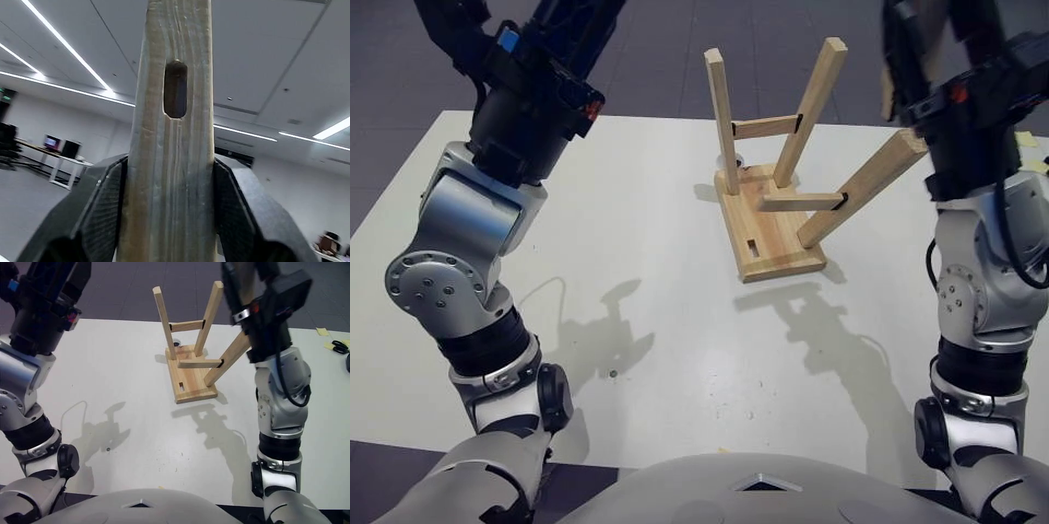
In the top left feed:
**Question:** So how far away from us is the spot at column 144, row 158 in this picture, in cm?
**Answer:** The camera is 8.1 centimetres from the spot at column 144, row 158.

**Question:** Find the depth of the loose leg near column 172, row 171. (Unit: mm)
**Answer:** The depth is 79 millimetres.

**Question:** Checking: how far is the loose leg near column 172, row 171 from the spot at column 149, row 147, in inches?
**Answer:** It's about 0.6 inches.

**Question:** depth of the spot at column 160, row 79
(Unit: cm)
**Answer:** I'd estimate 9.5 centimetres.

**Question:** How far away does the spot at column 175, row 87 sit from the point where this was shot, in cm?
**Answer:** 9.9 centimetres or so.

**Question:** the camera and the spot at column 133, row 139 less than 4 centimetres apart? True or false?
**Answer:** False

